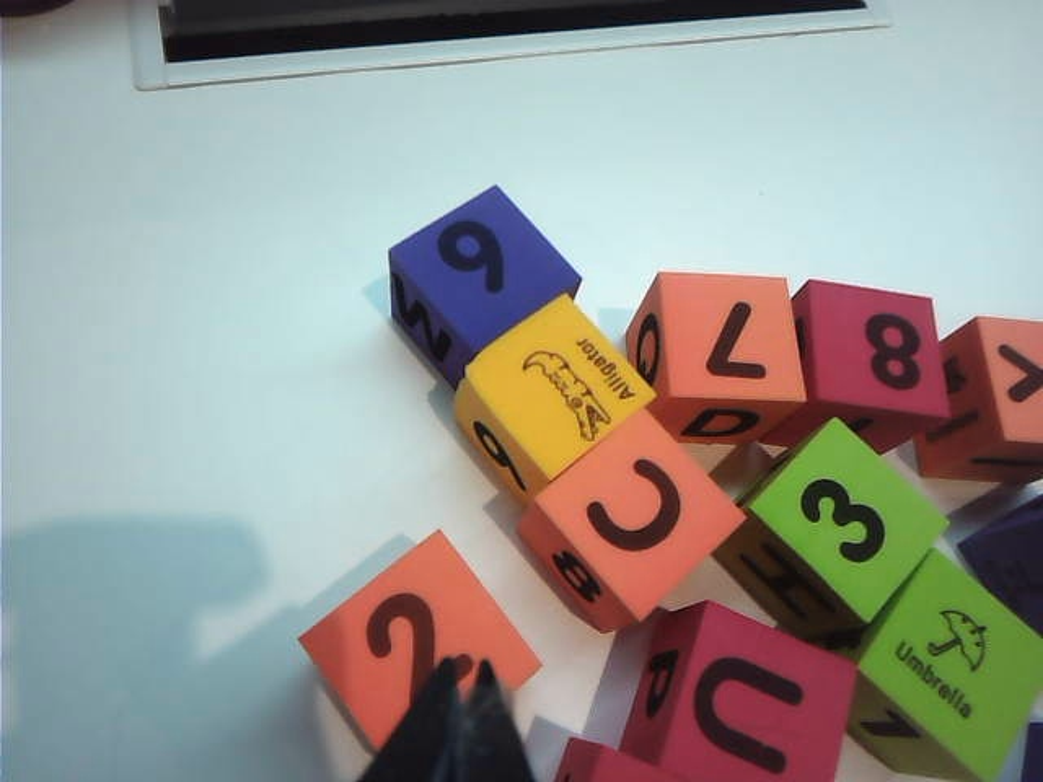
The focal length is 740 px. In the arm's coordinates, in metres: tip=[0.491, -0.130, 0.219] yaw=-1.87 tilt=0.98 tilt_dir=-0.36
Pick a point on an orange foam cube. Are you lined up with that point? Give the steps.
Orange foam cube: pixel (426, 611)
Spot straight below the gripper: (454, 739)
Gap right in the picture ~ -0.011 m
Gap up in the picture ~ 0.031 m
Picture right, in the arm's axes = (cos(yaw), sin(yaw)) = (cos(-1.87), sin(-1.87)) = (-0.295, -0.956)
Picture up, in the arm's axes = (-sin(yaw), cos(yaw)) = (0.956, -0.295)
Move = gap right * picture right + gap up * picture up = -0.011 * (-0.295, -0.956) + 0.031 * (0.956, -0.295) = (0.033, 0.001) m
Goal = tip + move = (0.491, -0.130) + (0.033, 0.001) = (0.524, -0.129) m
Distance to move = sqrt(0.033**2 + 0.001**2) = 0.033 m
Lined up (within 0.02 m)? 0.033 >= 0.02, so no
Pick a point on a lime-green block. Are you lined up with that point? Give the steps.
Lime-green block: pixel (838, 504)
Spot straight below the gripper: (454, 739)
Gap right in the picture ~ 0.122 m
Gap up in the picture ~ 0.072 m
Picture right, in the arm's axes = (cos(yaw), sin(yaw)) = (cos(-1.87), sin(-1.87)) = (-0.295, -0.956)
Picture up, in the arm's axes = (-sin(yaw), cos(yaw)) = (0.956, -0.295)
Move = gap right * picture right + gap up * picture up = 0.122 * (-0.295, -0.956) + 0.072 * (0.956, -0.295) = (0.033, -0.138) m
Goal = tip + move = (0.491, -0.130) + (0.033, -0.138) = (0.524, -0.268) m
Distance to move = sqrt(0.033**2 + (-0.138)**2) = 0.142 m
Lined up (within 0.02 m)? 0.142 >= 0.02, so no
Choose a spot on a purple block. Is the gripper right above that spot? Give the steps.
Purple block: pixel (479, 269)
Spot straight below the gripper: (454, 739)
Gap right in the picture ~ -0.002 m
Gap up in the picture ~ 0.149 m
Picture right, in the arm's axes = (cos(yaw), sin(yaw)) = (cos(-1.87), sin(-1.87)) = (-0.295, -0.956)
Picture up, in the arm's axes = (-sin(yaw), cos(yaw)) = (0.956, -0.295)
Move = gap right * picture right + gap up * picture up = -0.002 * (-0.295, -0.956) + 0.149 * (0.956, -0.295) = (0.143, -0.042) m
Goal = tip + move = (0.491, -0.130) + (0.143, -0.042) = (0.634, -0.172) m
Distance to move = sqrt(0.143**2 + (-0.042)**2) = 0.149 m
Lined up (within 0.02 m)? 0.149 >= 0.02, so no
